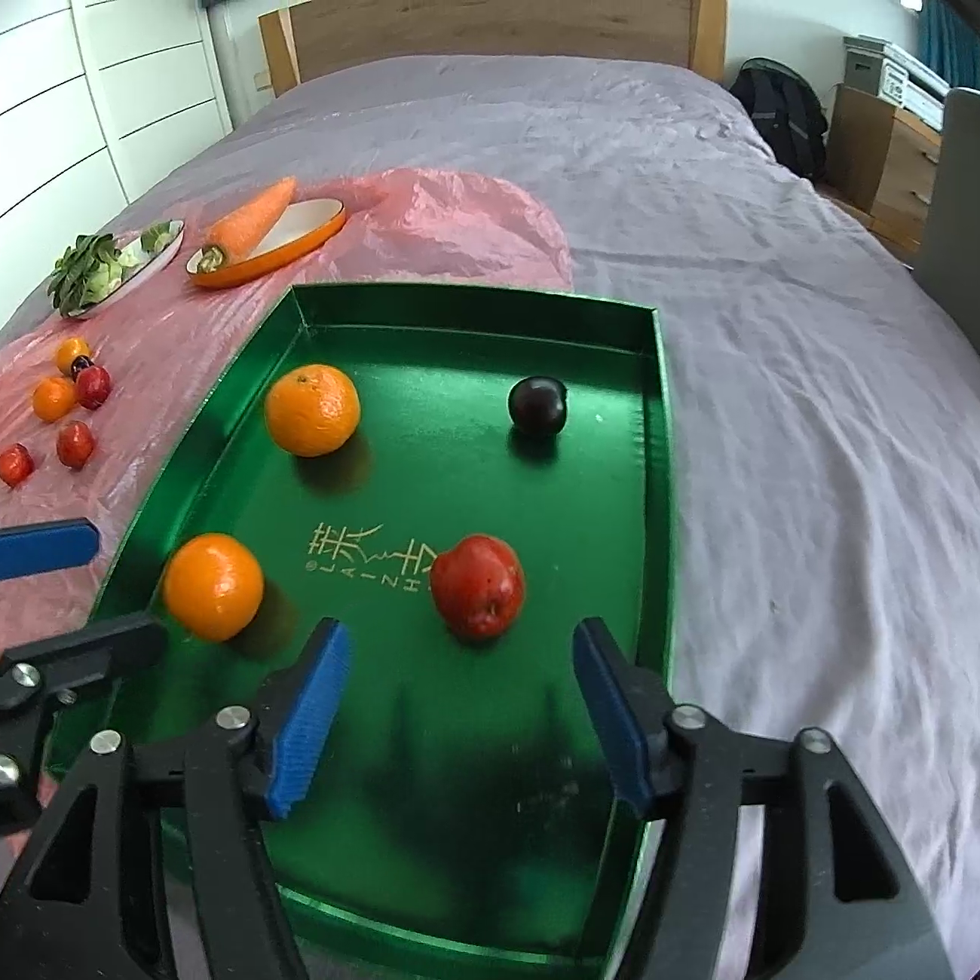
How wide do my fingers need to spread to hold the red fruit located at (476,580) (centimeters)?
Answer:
3.2 cm.
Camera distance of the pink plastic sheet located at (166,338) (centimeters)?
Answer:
29.9 cm.
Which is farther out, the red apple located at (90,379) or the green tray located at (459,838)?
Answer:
The red apple.
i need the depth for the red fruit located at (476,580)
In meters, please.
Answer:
0.148 m.
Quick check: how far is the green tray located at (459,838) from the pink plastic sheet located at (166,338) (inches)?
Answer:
15.0 in.
